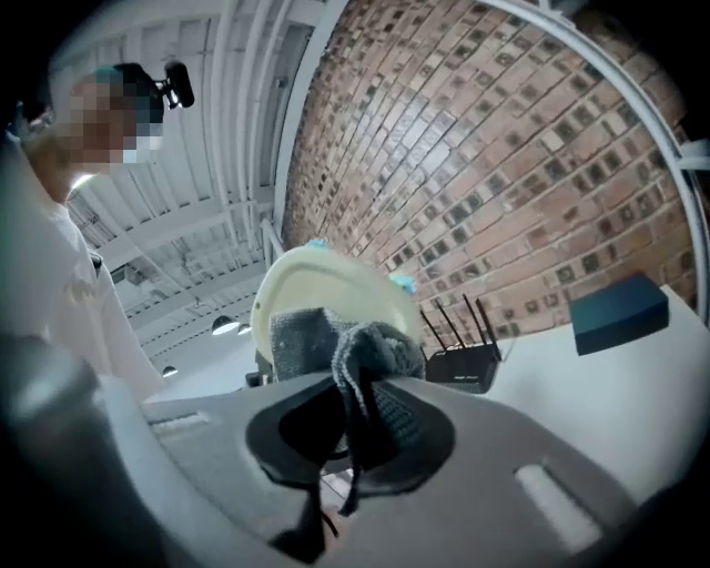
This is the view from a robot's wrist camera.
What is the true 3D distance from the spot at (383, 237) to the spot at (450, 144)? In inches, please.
17.7

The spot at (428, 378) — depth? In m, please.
0.476

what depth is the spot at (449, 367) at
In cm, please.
46.4

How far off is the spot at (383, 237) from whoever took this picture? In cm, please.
74.3

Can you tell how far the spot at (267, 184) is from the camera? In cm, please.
181.9

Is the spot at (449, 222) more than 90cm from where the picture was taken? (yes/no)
No.

